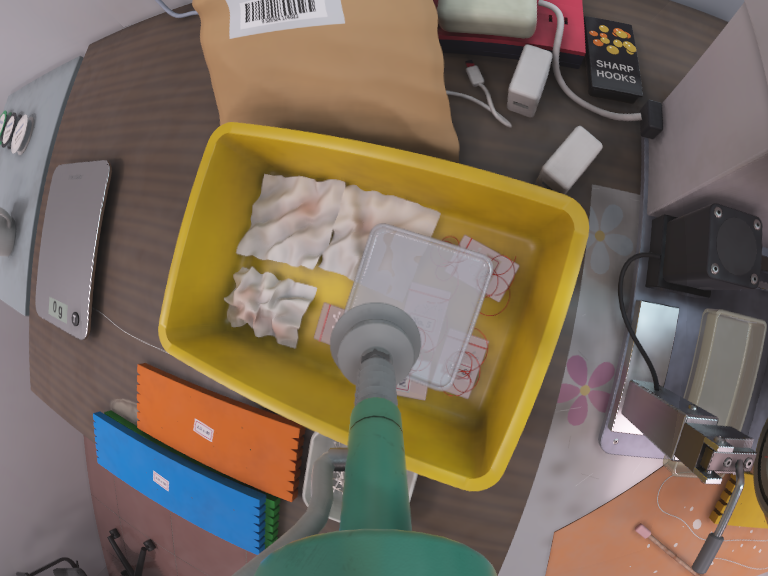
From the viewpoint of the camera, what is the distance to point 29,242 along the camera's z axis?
456mm

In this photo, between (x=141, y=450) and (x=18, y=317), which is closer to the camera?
(x=141, y=450)

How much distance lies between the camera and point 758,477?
4.87 inches

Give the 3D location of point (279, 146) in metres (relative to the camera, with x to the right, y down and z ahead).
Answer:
(-0.072, -0.098, 0.248)

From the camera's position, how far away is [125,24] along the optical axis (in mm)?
392

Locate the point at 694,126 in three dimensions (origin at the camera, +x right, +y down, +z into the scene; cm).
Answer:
(17.7, -9.2, 15.6)

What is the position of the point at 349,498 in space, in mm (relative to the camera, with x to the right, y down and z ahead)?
(-9, 52, 86)

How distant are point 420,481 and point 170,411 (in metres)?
0.248

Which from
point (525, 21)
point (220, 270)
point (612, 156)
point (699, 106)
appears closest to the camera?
point (699, 106)

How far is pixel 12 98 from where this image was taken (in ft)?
1.764

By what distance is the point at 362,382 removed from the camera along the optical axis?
14.3 cm

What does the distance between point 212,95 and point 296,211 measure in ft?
0.592

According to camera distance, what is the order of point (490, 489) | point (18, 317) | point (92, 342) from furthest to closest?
point (18, 317), point (92, 342), point (490, 489)

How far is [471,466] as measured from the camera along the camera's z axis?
21.4 cm

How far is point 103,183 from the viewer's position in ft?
1.170

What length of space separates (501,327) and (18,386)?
1893 mm

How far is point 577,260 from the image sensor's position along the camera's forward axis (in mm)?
190

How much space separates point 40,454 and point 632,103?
2242mm

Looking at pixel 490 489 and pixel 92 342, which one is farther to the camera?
pixel 92 342

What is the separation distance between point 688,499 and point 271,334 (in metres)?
0.386

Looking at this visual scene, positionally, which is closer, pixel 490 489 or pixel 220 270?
pixel 490 489

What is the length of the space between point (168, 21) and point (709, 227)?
0.597m

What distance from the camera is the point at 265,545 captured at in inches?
11.92
